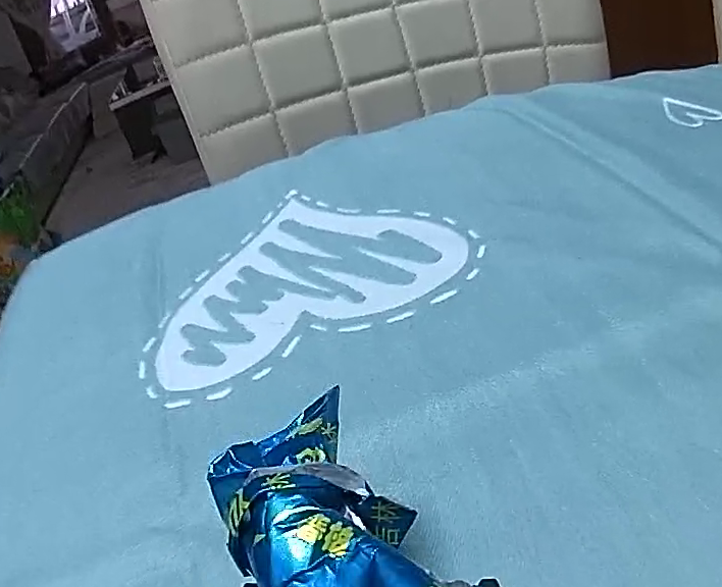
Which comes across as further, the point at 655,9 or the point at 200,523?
the point at 655,9

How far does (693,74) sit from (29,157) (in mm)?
3138

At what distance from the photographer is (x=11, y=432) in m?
0.273

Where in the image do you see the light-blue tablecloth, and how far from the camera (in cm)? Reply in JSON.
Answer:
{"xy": [575, 257], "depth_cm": 27.2}

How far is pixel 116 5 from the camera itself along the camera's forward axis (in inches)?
195.08

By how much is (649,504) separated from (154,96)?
3.122m

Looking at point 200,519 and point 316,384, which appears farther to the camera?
point 316,384

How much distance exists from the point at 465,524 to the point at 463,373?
66 mm

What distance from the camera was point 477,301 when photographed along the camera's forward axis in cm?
26.1

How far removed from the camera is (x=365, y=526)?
113 millimetres

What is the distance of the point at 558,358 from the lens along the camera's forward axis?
22.3 cm

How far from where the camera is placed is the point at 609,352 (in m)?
0.219

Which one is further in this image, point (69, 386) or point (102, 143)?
point (102, 143)

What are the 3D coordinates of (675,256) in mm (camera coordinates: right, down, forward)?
(140, -23, 258)

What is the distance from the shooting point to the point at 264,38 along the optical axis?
50.6cm

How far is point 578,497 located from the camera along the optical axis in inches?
6.82

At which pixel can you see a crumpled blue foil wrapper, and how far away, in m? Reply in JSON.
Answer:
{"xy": [330, 552], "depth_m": 0.098}

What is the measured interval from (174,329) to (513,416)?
17.4 cm

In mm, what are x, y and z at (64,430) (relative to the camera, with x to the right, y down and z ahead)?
(-137, 58, 262)
